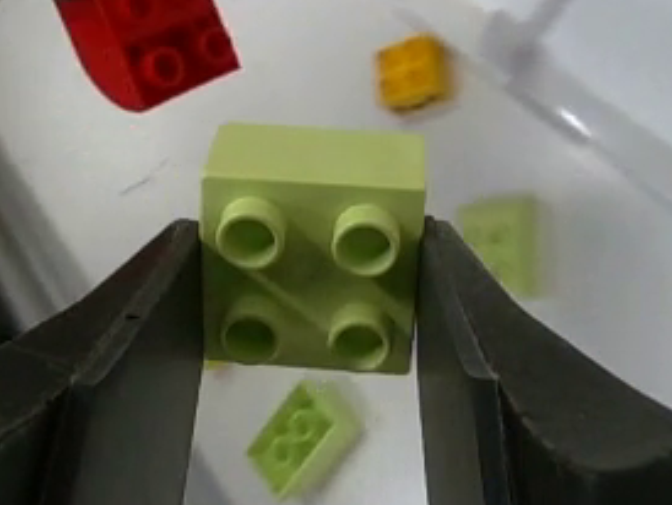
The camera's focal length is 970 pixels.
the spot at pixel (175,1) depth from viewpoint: 22.7 cm
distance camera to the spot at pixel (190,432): 13.3 cm
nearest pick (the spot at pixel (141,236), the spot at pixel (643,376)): the spot at pixel (643,376)
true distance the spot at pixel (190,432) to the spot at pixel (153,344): 2.9 cm
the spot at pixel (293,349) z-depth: 14.5 cm
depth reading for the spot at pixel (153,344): 10.8 cm
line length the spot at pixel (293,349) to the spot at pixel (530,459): 8.4 cm
